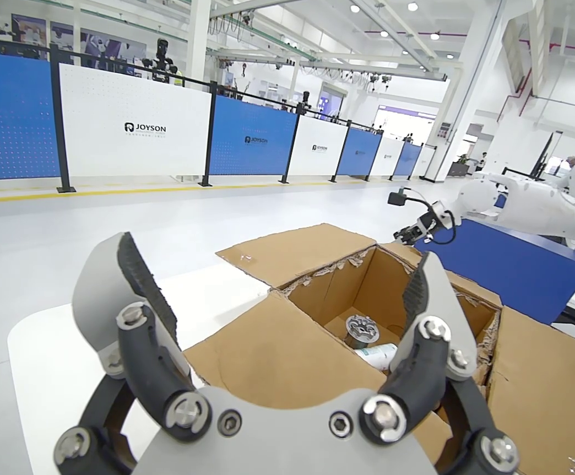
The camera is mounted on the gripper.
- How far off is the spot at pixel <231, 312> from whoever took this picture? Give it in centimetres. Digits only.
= 50
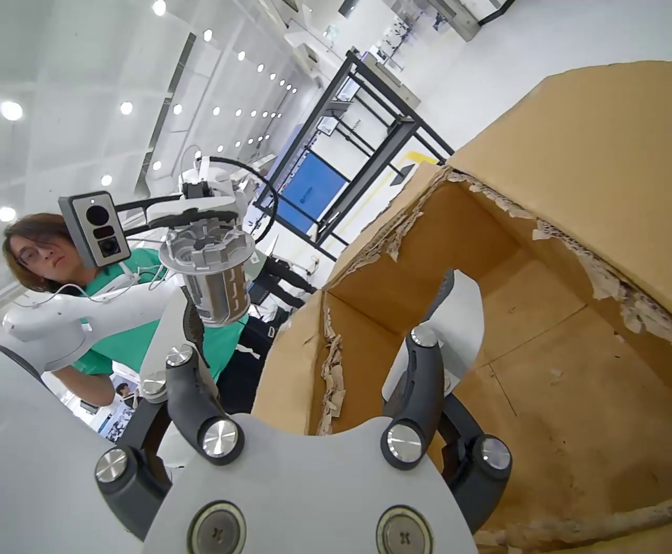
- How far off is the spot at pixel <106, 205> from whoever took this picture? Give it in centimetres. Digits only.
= 23
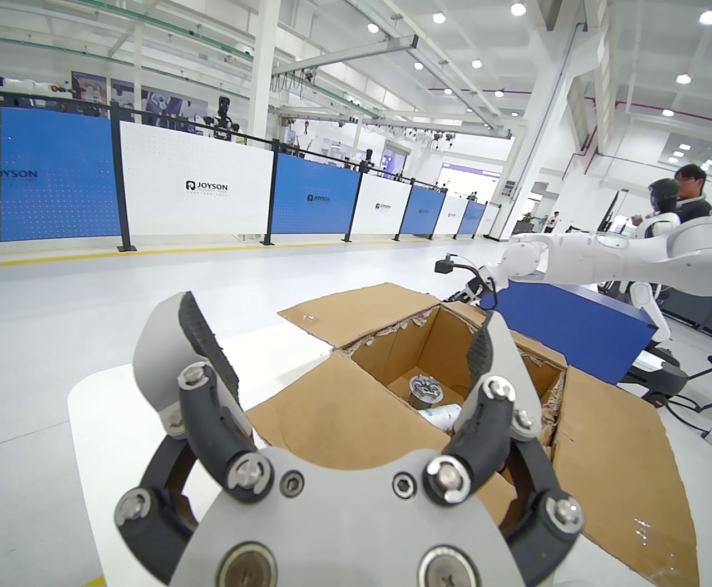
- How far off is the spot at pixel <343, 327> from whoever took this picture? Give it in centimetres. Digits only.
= 36
